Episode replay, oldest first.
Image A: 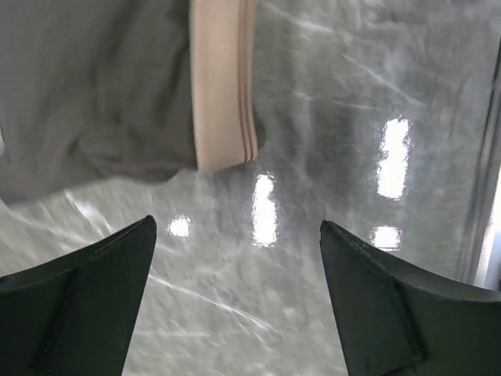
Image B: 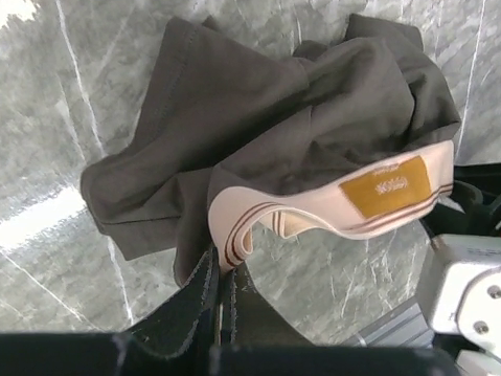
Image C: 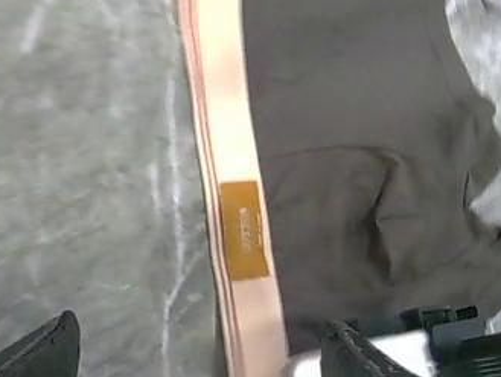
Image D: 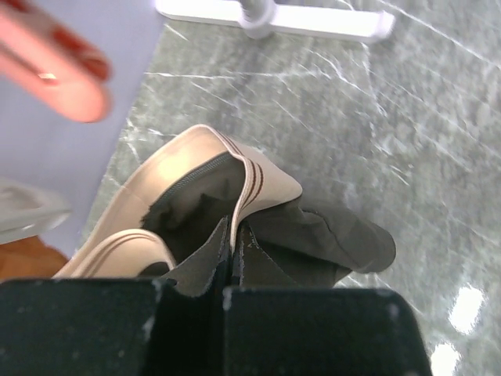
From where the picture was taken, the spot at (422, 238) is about 33.8cm away.
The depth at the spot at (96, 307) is 3.2cm.
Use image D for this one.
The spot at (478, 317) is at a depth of 30.9cm.
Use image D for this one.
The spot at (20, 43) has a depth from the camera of 7.0cm.
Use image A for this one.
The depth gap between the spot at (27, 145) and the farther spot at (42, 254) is 6.6cm.
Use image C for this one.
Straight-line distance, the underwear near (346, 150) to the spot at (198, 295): 13.9cm.
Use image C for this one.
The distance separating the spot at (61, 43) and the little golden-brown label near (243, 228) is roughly 13.9cm.
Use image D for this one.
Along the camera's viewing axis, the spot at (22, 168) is 43.2cm out.
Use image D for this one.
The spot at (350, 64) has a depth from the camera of 39.6cm.
